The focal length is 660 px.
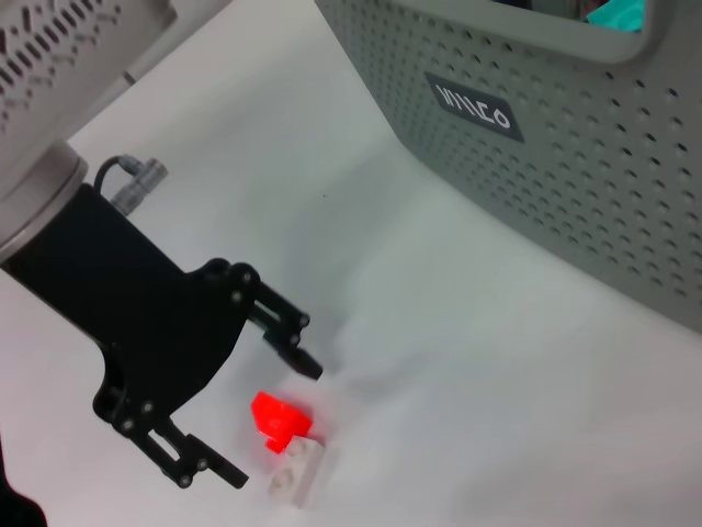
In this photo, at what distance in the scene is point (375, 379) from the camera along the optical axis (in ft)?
1.136

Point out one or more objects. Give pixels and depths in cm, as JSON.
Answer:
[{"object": "block", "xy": [283, 422], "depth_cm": 34.0}]

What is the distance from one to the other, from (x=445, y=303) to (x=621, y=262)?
0.102m

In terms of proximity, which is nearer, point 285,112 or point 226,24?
point 285,112

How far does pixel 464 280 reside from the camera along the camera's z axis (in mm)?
355

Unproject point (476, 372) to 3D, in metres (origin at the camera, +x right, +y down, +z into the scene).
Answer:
(0.057, 0.051, 0.320)

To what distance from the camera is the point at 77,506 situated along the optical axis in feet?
1.306

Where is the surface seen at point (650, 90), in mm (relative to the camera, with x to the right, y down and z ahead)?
(80, -48, 182)

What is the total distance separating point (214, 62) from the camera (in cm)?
66.6

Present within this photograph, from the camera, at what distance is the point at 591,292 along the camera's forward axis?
0.315 meters

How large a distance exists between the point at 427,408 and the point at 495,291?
0.230ft

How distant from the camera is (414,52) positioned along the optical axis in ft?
0.929

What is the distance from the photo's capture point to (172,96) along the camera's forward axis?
0.666m

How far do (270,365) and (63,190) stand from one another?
18.8 centimetres

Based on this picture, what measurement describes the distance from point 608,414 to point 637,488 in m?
0.032

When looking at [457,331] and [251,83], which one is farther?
[251,83]

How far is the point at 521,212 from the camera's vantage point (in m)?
0.319

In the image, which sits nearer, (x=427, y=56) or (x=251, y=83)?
(x=427, y=56)
